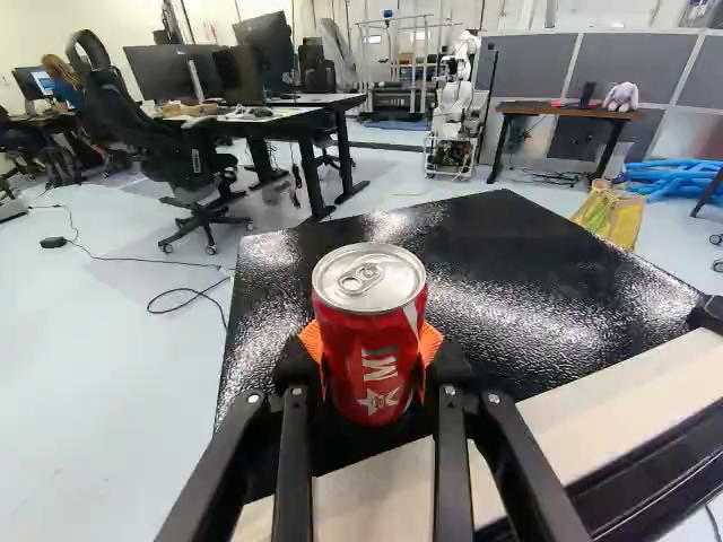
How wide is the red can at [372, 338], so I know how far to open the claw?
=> Around 4.7 cm.
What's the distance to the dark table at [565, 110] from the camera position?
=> Around 218.8 cm.
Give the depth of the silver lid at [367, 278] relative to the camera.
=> Around 12.9 cm.
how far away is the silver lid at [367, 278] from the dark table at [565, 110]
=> Around 296.0 cm.
